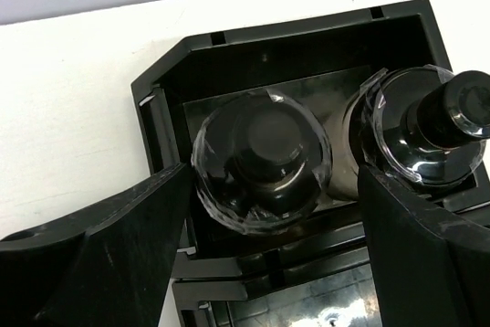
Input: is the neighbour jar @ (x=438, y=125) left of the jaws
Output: No
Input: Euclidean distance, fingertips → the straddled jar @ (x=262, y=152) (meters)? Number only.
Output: 0.022
